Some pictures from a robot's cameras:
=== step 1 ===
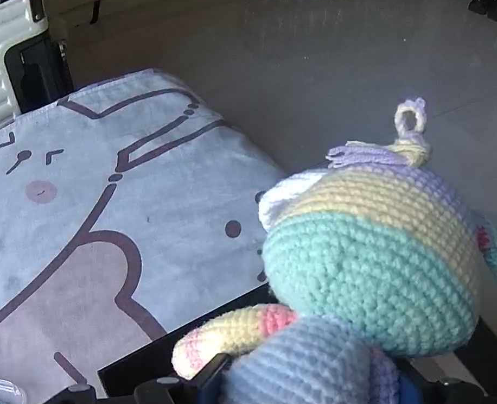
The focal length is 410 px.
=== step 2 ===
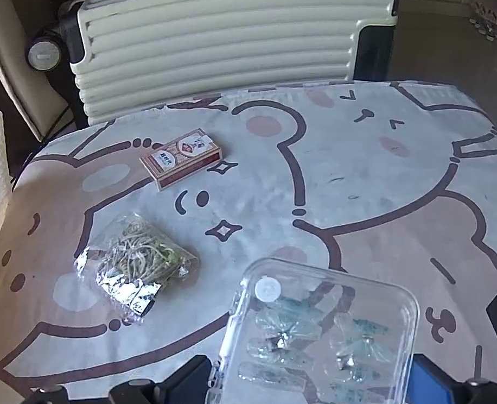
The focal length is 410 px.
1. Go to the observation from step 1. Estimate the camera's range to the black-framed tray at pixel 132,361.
Around 19.2 centimeters
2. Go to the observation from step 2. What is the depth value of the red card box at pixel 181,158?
Around 48.6 centimeters
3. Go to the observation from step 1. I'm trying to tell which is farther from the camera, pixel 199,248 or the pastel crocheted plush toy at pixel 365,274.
Pixel 199,248
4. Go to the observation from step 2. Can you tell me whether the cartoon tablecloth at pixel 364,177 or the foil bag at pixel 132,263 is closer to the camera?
The foil bag
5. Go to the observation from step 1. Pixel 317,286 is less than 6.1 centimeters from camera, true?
Nope
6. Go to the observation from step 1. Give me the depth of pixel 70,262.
Around 31.1 centimeters
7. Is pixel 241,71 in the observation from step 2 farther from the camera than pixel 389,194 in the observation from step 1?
Yep
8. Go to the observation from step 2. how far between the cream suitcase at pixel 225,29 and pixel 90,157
Around 24.8 centimeters
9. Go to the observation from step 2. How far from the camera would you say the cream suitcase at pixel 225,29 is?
Around 52.8 centimeters
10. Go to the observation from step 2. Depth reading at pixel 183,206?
Around 44.8 centimeters
